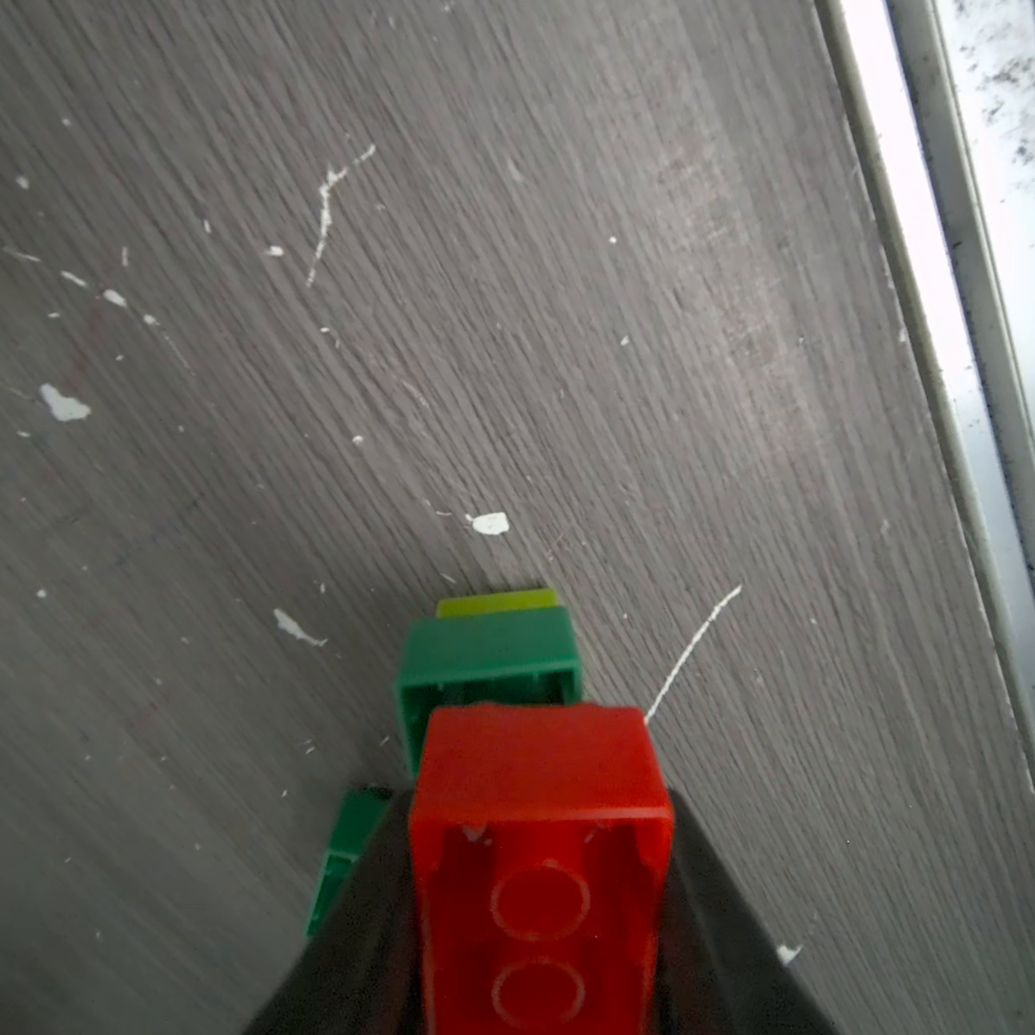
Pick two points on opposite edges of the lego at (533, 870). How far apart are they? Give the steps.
Actual size ~ 3.1 cm
Edge pixels: (414, 870), (666, 870)
Size in pixels = 666 - 414 = 252 px
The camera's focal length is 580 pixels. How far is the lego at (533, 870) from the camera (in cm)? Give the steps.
Distance from the camera = focal length * actual size / size in pixels = 580 * 3.1 / 252 = 7.1 cm
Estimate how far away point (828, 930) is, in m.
0.20
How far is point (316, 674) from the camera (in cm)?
16.4
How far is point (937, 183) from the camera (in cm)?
13.8
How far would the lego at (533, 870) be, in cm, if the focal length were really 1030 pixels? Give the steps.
Distance from the camera = focal length * actual size / size in pixels = 1030 * 3.1 / 252 = 12.7 cm
